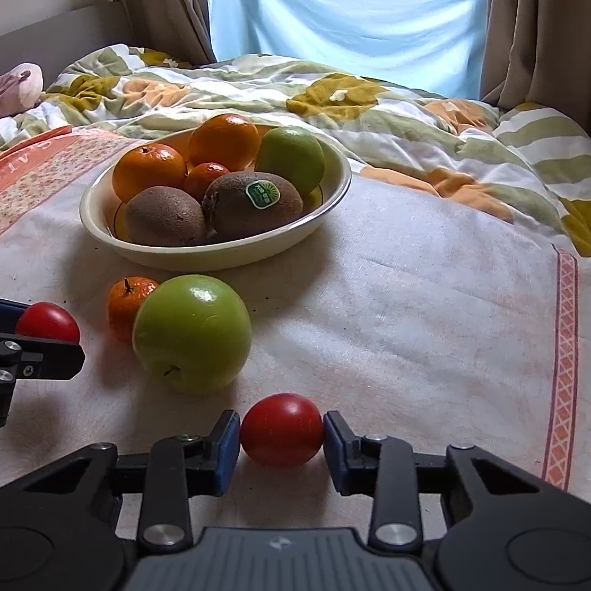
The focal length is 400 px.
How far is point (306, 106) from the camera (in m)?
0.86
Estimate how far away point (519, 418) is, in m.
0.17
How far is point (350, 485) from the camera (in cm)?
9.6
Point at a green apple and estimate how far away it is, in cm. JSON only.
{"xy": [191, 336], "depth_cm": 15.8}
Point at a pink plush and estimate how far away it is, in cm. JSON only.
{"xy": [11, 94], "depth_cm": 85.2}
